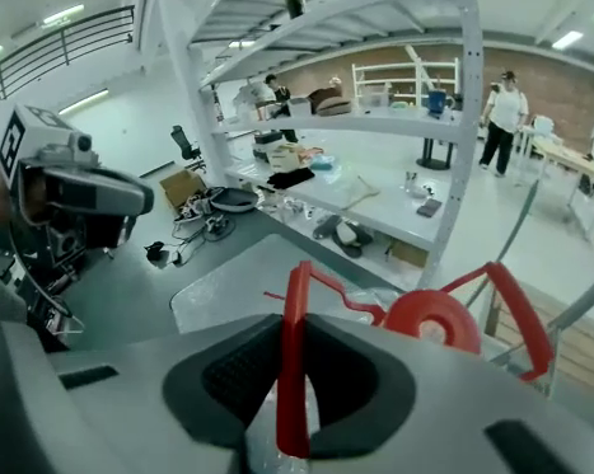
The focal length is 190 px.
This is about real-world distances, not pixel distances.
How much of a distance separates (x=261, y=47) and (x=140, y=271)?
5.732ft

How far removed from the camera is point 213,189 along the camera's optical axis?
186.7cm

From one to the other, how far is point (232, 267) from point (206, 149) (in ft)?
4.698

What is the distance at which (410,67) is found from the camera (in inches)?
138.33

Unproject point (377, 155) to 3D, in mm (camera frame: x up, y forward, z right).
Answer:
(1435, 3109, 1436)

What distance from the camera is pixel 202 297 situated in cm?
79.4

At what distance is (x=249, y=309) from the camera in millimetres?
722

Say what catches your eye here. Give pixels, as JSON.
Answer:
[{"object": "red handle", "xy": [294, 361]}]

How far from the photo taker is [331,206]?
98.1cm

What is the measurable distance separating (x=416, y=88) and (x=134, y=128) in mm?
7369

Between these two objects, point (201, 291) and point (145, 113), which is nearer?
point (201, 291)

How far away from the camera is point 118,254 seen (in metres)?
1.542

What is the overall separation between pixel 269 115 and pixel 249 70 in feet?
2.317

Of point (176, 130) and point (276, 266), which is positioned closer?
point (276, 266)

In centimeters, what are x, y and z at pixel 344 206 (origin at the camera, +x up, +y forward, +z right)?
(15.2, 93.9, 23.6)

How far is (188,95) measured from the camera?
4.461 feet

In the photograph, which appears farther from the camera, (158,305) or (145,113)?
(145,113)

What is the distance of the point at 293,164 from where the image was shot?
4.291ft
